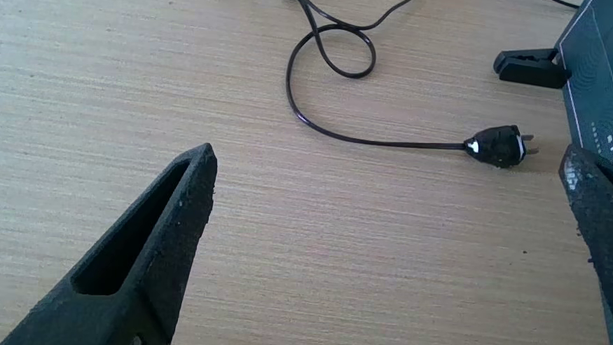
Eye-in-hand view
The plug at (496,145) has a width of 3.3 centimetres.
